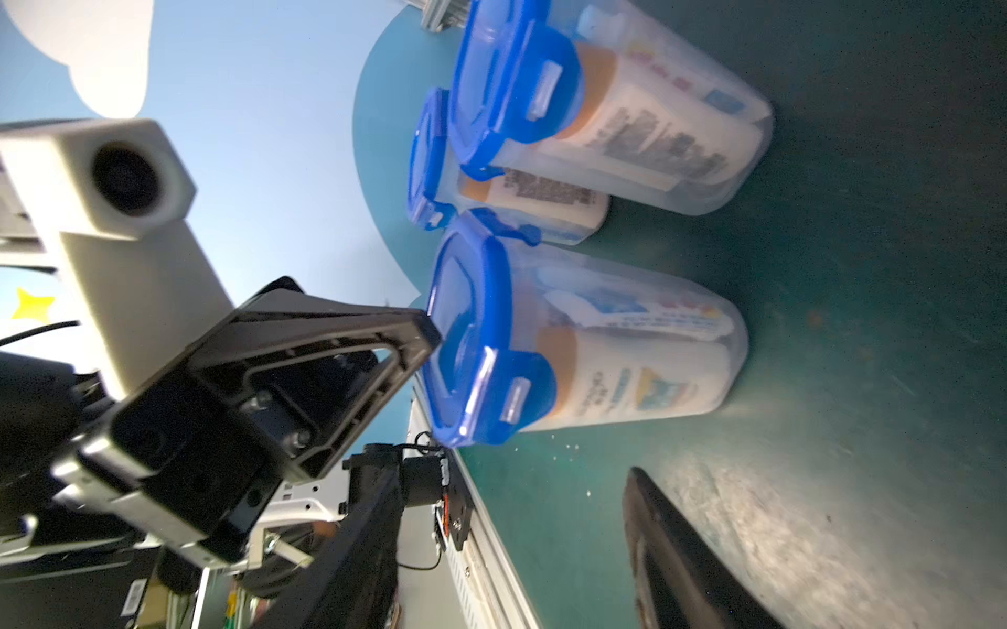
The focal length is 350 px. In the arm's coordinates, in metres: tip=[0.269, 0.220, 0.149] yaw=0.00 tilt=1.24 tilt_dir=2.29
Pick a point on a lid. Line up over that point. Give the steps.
Lid: pixel (491, 385)
Spot straight below the gripper: (793, 470)
Gap right in the picture ≈ -0.012 m
Gap up in the picture ≈ 0.028 m
Picture right, in the arm's axes = (cos(yaw), sin(yaw)) = (cos(0.00), sin(0.00)) = (1.000, 0.000)
Picture up, in the arm's axes = (-sin(yaw), cos(yaw)) = (0.000, 1.000)
Move = gap right * picture right + gap up * picture up = -0.012 * (1.000, 0.000) + 0.028 * (0.000, 1.000) = (-0.012, 0.028) m
Goal = tip + move = (0.269, 0.220) + (-0.012, 0.028) = (0.257, 0.248) m
Distance to move = sqrt((-0.012)^2 + 0.028^2) = 0.030 m
Lined up already (within 0.02 m)? 0.030 >= 0.02, so no
